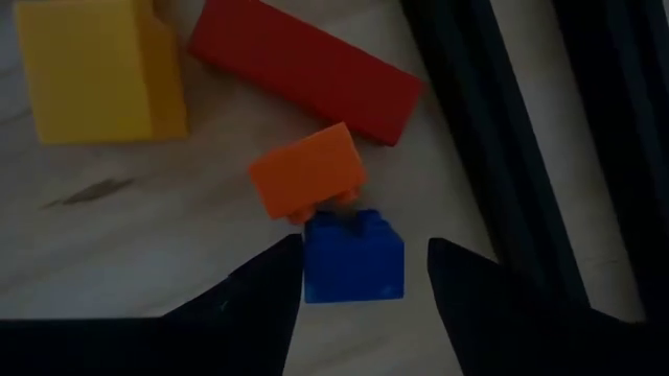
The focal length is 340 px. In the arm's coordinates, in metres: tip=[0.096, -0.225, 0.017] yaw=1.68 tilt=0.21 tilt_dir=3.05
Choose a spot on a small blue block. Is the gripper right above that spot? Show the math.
Small blue block: pixel (353, 251)
Going straight down, the gripper lands at: (370, 247)
Gap right in the picture ≈ -0.006 m
Gap up in the picture ≈ 0.001 m
Picture right, in the arm's axes = (cos(yaw), sin(yaw)) = (cos(1.68), sin(1.68)) = (-0.109, 0.994)
Picture up, in the arm's axes = (-sin(yaw), cos(yaw)) = (-0.994, -0.109)
Move = gap right * picture right + gap up * picture up = -0.006 * (-0.109, 0.994) + 0.001 * (-0.994, -0.109) = (0.000, -0.006) m
Target = tip + move = (0.096, -0.225) + (0.000, -0.006) = (0.096, -0.231) m
Length of the move = sqrt(0.000^2 + (-0.006)^2) = 0.006 m
Lined up (within 0.02 m)? 0.006 < 0.02, so yes
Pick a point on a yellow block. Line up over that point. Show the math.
Yellow block: pixel (98, 46)
Going straight down, the gripper lands at: (370, 247)
Gap right in the picture ≈ -0.077 m
Gap up in the picture ≈ 0.060 m
Picture right, in the arm's axes = (cos(yaw), sin(yaw)) = (cos(1.68), sin(1.68)) = (-0.109, 0.994)
Picture up, in the arm's axes = (-sin(yaw), cos(yaw)) = (-0.994, -0.109)
Move = gap right * picture right + gap up * picture up = -0.077 * (-0.109, 0.994) + 0.060 * (-0.994, -0.109) = (-0.051, -0.083) m
Target = tip + move = (0.096, -0.225) + (-0.051, -0.083) = (0.045, -0.308) m
Length of the move = sqrt((-0.051)^2 + (-0.083)^2) = 0.097 m
Already lined up (within 0.02 m)? 0.097 >= 0.02, so no
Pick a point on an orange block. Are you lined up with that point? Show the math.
Orange block: pixel (309, 172)
Going straight down, the gripper lands at: (370, 247)
Gap right in the picture ≈ -0.019 m
Gap up in the picture ≈ 0.025 m
Picture right, in the arm's axes = (cos(yaw), sin(yaw)) = (cos(1.68), sin(1.68)) = (-0.109, 0.994)
Picture up, in the arm's axes = (-sin(yaw), cos(yaw)) = (-0.994, -0.109)
Move = gap right * picture right + gap up * picture up = -0.019 * (-0.109, 0.994) + 0.025 * (-0.994, -0.109) = (-0.023, -0.022) m
Target = tip + move = (0.096, -0.225) + (-0.023, -0.022) = (0.073, -0.247) m
Length of the move = sqrt((-0.023)^2 + (-0.022)^2) = 0.032 m
Lined up (within 0.02 m)? 0.032 >= 0.02, so no
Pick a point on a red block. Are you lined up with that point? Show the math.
Red block: pixel (249, 40)
Going straight down, the gripper lands at: (370, 247)
Gap right in the picture ≈ -0.038 m
Gap up in the picture ≈ 0.066 m
Picture right, in the arm's axes = (cos(yaw), sin(yaw)) = (cos(1.68), sin(1.68)) = (-0.109, 0.994)
Picture up, in the arm's axes = (-sin(yaw), cos(yaw)) = (-0.994, -0.109)
Move = gap right * picture right + gap up * picture up = -0.038 * (-0.109, 0.994) + 0.066 * (-0.994, -0.109) = (-0.061, -0.045) m
Target = tip + move = (0.096, -0.225) + (-0.061, -0.045) = (0.035, -0.270) m
Length of the move = sqrt((-0.061)^2 + (-0.045)^2) = 0.076 m
Lined up (within 0.02 m)? 0.076 >= 0.02, so no
